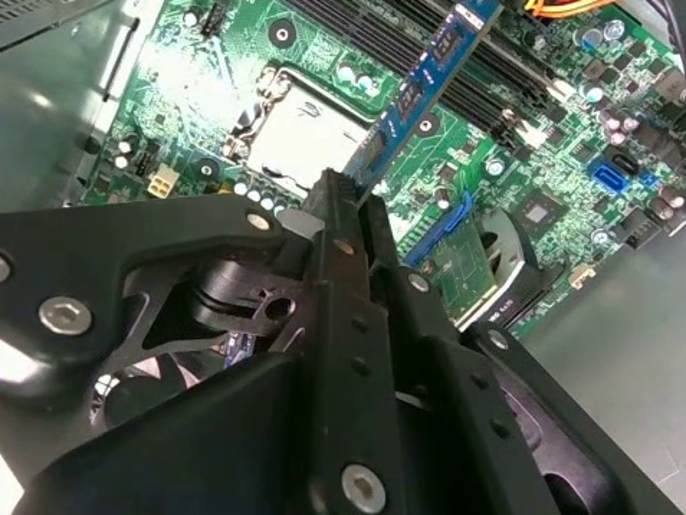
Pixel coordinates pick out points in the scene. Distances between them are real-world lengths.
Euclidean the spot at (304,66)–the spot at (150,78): 2.8 in.
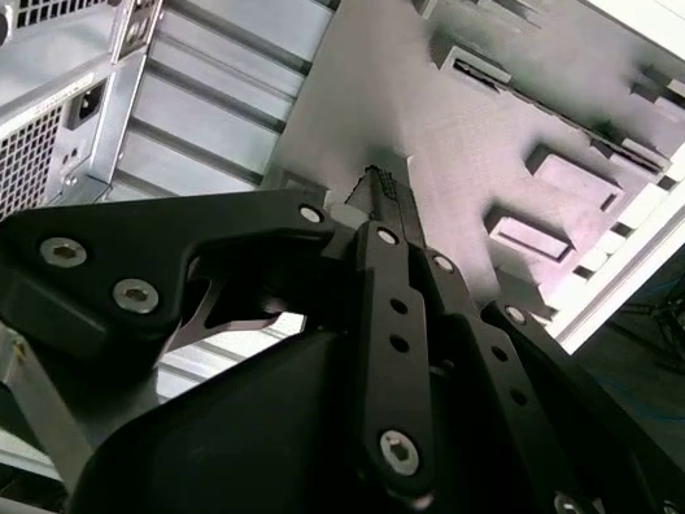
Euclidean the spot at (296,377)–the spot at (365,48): 9.4 in.
